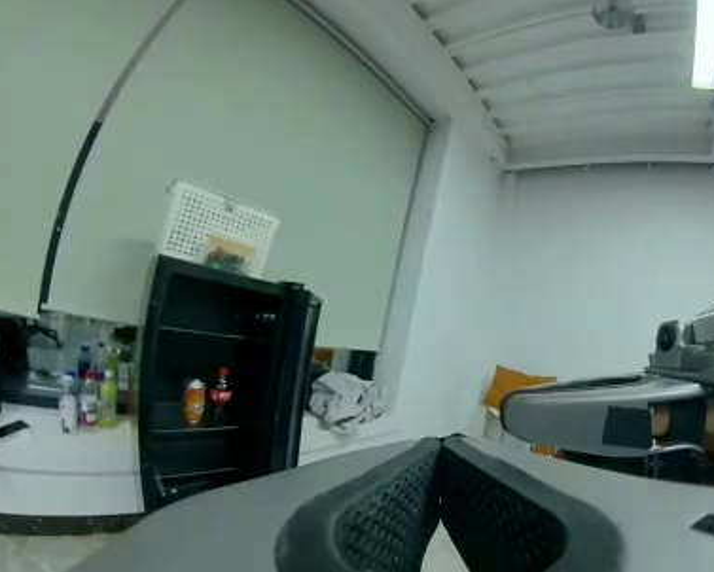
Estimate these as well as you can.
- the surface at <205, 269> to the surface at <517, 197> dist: 2.74m
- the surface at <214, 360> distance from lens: 0.87m
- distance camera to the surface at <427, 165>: 2.03m
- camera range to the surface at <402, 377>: 1.79m
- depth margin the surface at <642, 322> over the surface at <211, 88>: 0.29m
